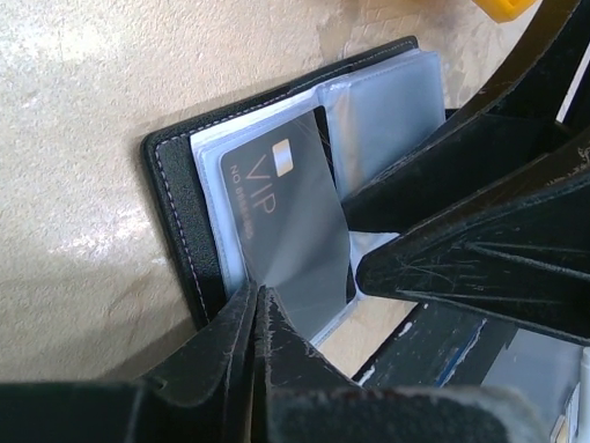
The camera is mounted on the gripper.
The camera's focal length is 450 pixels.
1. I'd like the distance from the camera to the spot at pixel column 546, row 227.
138 mm
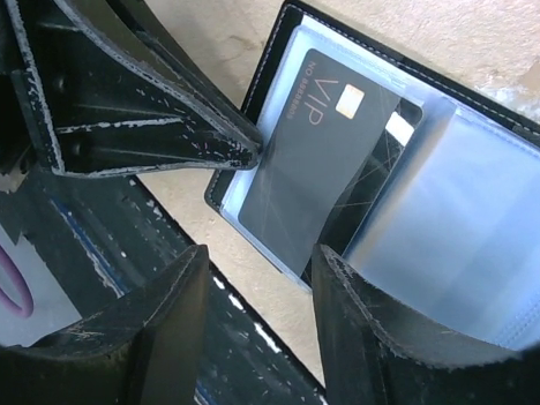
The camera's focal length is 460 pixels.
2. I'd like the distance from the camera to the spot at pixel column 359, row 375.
80 mm
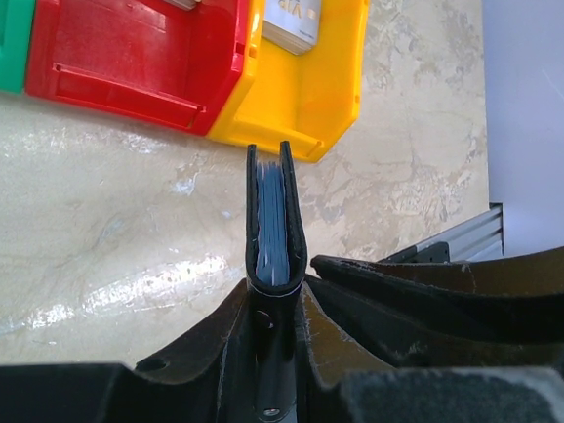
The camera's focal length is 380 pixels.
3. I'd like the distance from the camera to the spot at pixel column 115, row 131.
296 mm
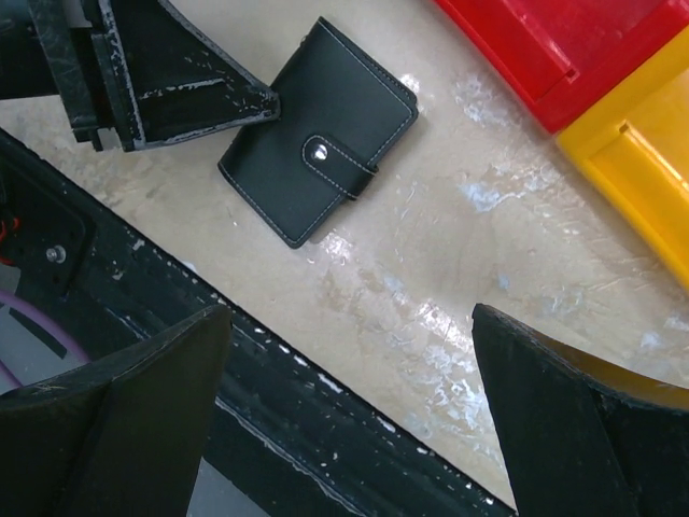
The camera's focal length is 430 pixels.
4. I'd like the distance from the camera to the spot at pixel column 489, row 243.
228 mm
